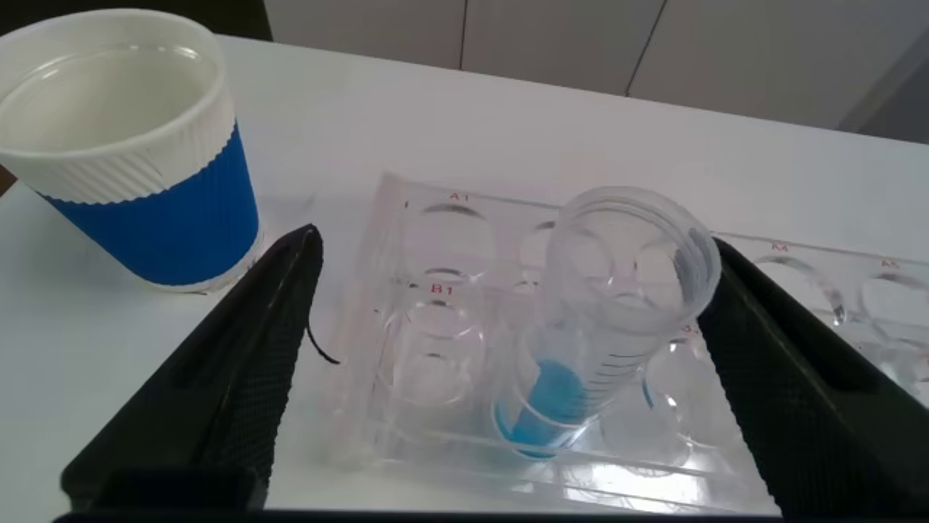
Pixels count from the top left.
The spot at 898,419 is 4.7 inches above the tabletop.
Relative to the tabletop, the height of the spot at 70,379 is 0.0 inches.
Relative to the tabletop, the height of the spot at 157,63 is 3.2 inches.
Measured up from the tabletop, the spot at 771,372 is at 4.3 inches.
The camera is 7.3 inches above the tabletop.
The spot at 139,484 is 4.6 inches above the tabletop.
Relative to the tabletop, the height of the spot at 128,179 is 2.9 inches.
